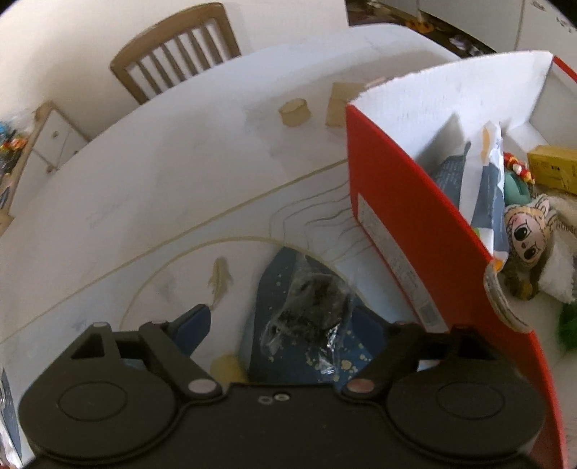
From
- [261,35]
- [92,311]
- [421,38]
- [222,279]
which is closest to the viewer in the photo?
[222,279]

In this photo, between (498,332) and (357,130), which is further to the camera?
(357,130)

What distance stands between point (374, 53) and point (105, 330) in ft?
1.368

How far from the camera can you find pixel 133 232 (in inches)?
10.29

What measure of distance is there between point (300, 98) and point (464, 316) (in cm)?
25.5

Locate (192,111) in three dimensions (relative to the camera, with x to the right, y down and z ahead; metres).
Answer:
(-0.125, -0.186, 0.320)

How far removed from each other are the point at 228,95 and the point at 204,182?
0.146 meters

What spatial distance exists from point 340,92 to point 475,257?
243 mm

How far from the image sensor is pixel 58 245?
0.301 metres

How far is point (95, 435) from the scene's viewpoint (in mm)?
32

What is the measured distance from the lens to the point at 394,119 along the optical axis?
129 mm

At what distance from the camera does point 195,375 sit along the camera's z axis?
6.1 cm

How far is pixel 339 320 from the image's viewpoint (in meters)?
0.178

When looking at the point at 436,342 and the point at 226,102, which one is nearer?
the point at 436,342

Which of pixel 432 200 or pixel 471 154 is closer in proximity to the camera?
pixel 432 200

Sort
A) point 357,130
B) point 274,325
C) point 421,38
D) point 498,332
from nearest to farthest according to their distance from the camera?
point 498,332, point 357,130, point 274,325, point 421,38

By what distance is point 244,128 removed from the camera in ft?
0.914

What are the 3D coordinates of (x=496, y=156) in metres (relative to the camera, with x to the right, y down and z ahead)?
(0.129, -0.055, 0.118)

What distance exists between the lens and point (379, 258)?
0.626 feet

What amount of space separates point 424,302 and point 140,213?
11.16 inches

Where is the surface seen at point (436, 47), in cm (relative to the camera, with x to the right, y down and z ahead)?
(23.8, -31.2, 28.0)

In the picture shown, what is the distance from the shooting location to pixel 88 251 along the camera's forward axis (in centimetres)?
27.3

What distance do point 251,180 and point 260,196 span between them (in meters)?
0.023
